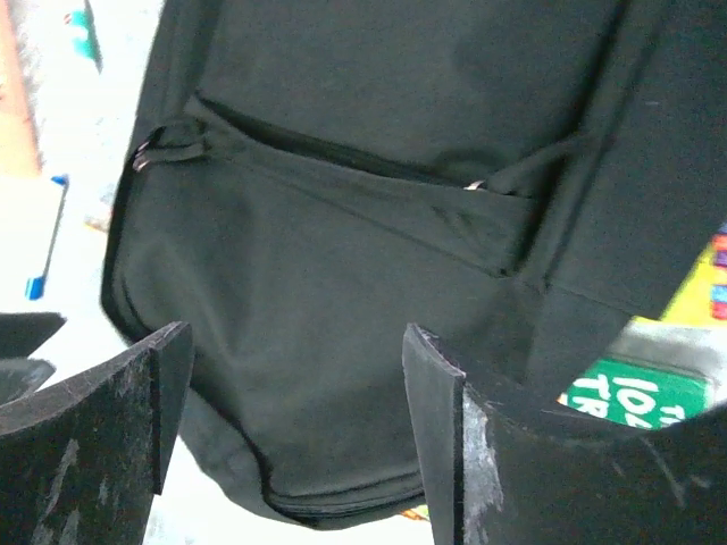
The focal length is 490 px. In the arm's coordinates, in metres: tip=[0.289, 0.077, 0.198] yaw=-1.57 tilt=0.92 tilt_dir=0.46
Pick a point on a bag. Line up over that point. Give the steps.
Bag: pixel (462, 167)
Spot straight below the gripper: (439, 287)
Error right in the image: about 0.021 m
Error up in the image: about 0.060 m
Image right, in the arm's axes = (cos(yaw), sin(yaw)) = (cos(-1.57), sin(-1.57)) = (0.001, -1.000)
Image up, in the arm's axes = (-sin(yaw), cos(yaw)) = (1.000, 0.001)
Move = error right * image right + error up * image up = 0.021 * (0.001, -1.000) + 0.060 * (1.000, 0.001) = (0.060, -0.021) m
New position = tip + move = (0.289, 0.077) + (0.060, -0.021) = (0.349, 0.056) m
Length of the move = sqrt(0.060^2 + (-0.021)^2) = 0.064 m
Lined up before the move (within 0.02 m)? 0.064 >= 0.02, so no
